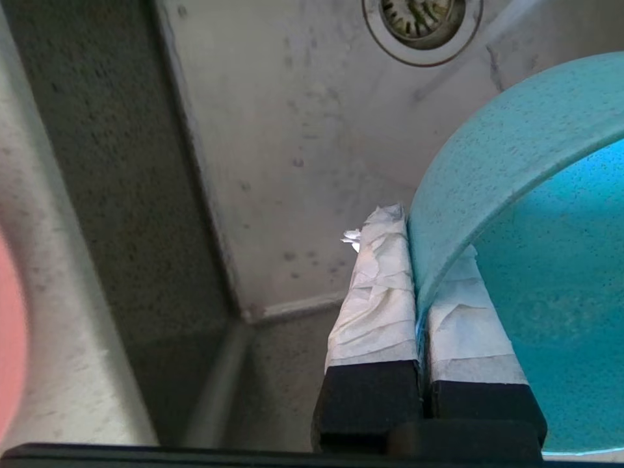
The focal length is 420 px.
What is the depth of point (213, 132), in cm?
39.7
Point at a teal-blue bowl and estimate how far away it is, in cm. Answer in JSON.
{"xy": [603, 181], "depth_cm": 16.4}
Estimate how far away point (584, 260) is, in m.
0.183
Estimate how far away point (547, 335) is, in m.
0.189
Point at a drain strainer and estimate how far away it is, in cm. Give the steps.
Location: (421, 28)
Edges: (371, 33), (474, 33)
Apparent span = 474 - 371 = 103 px
Physical span ≈ 10.2 cm
Distance from the camera = focal length * physical span / apparent span = 420 * 10.2 / 103 = 41.6 cm
